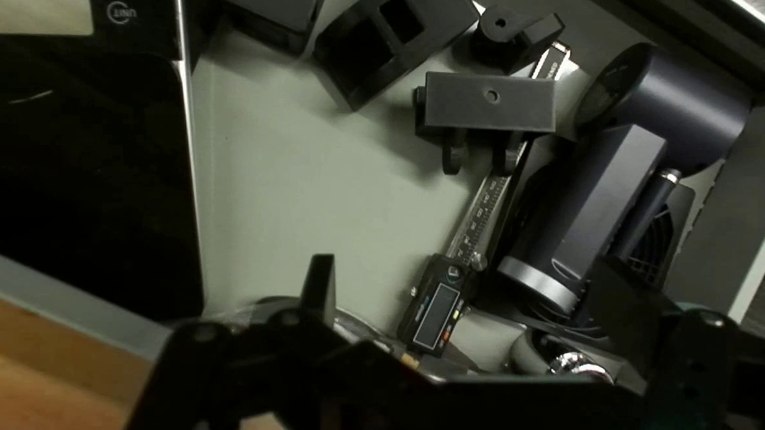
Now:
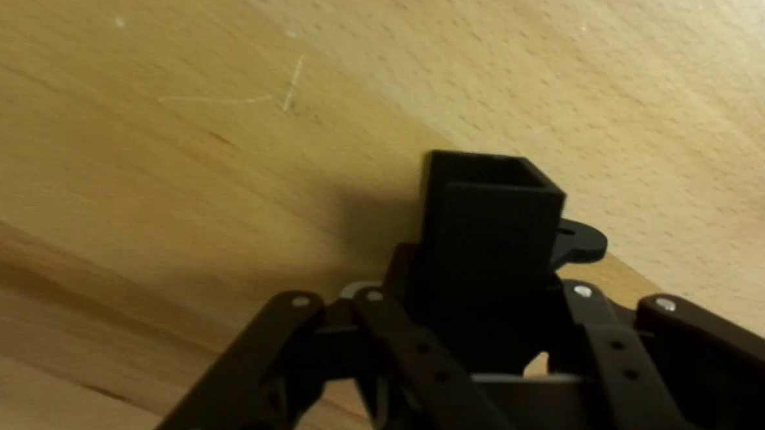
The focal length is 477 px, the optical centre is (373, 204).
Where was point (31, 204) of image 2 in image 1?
out of view
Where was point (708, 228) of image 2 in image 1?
out of view
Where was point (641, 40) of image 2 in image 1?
out of view
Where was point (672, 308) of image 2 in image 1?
on the gripper
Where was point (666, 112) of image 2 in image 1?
out of view
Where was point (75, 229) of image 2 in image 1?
out of view
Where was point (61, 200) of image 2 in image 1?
out of view
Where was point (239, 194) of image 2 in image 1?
out of view
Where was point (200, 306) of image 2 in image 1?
out of view
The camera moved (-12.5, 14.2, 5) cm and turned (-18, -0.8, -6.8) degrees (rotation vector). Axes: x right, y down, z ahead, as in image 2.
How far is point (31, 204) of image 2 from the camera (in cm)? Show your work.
Same point in image 1: out of view, so can't triangulate
Depth ~ 14.3 cm
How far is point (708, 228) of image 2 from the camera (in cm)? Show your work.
Same point in image 1: out of view, so can't triangulate
Depth ~ 17.3 cm
